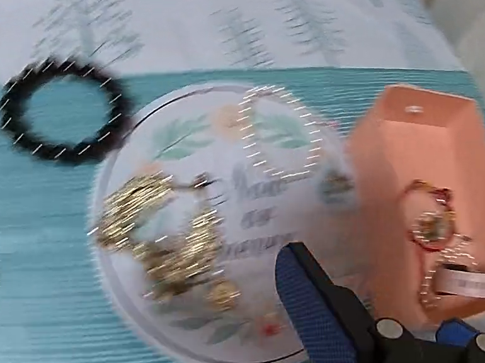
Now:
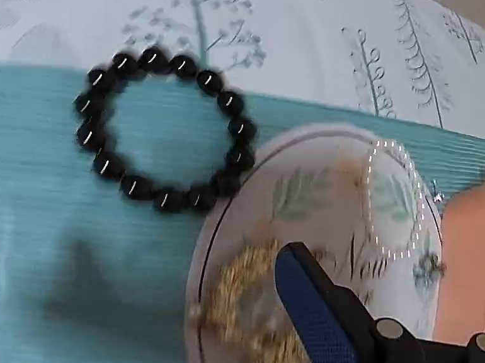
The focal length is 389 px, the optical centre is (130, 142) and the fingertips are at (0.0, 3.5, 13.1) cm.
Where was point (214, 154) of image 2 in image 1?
[99, 121]
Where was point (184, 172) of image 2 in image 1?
[78, 136]
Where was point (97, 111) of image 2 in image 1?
[13, 109]
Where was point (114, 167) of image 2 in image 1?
[26, 139]
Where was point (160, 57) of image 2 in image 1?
[52, 66]
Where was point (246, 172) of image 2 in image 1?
[127, 129]
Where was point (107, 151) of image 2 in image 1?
[24, 133]
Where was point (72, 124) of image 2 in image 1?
out of view
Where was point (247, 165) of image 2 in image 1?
[125, 124]
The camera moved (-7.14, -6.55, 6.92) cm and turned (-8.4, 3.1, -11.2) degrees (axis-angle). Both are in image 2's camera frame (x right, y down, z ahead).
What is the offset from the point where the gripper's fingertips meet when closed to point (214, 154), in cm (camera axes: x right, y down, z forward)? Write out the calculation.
Match in image 1: (99, 121)
Lens distortion: small
Without the rotation = (99, 121) rotated by (8.4, -3.1, 11.2) degrees = (87, 55)
Disparity in x = 87 - 214 = -127 px
Pixels from centre = 87 - 130 = -43 px
Depth = (focal length × move right - pixels from centre × move ahead) / disparity = (389 × (-7.14) - (-43) × 6.92) / (-127) = (-2777.46 - (-297.56)) / (-127) = -2479.9 / (-127) = 19.5 cm
Right of the camera = (x - centre x) × depth / focal length = (214 - 130) × 19.5 / 389 = 4.2 cm
Down from the camera = (y - centre y) × depth / focal length = (154 - 142) × 19.5 / 389 = 0.6 cm
From the fingertips = (right, down, depth) - fingertips = (4.2, 0.6, 19.5) - (0.0, 3.5, 13.1) = (4.2, -2.9, 6.4) cm
Between the fingers? no
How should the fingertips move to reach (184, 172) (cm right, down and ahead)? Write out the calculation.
Match in image 1: (78, 136)
Lens distortion: small
Without the rotation = (78, 136) rotated by (8.4, -3.1, 11.2) degrees = (63, 66)
Disparity in x = 63 - 184 = -121 px
Pixels from centre = 63 - 130 = -67 px
Depth = (focal length × move right - pixels from centre × move ahead) / disparity = (389 × (-7.14) - (-67) × 6.92) / (-121) = (-2777.46 - (-463.64)) / (-121) = -2313.82 / (-121) = 19.1 cm
Right of the camera = (x - centre x) × depth / focal length = (184 - 130) × 19.1 / 389 = 2.7 cm
Down from the camera = (y - centre y) × depth / focal length = (172 - 142) × 19.1 / 389 = 1.5 cm
From the fingertips = (right, down, depth) - fingertips = (2.7, 1.5, 19.1) - (0.0, 3.5, 13.1) = (2.7, -2.0, 6.0) cm
Between the fingers? no
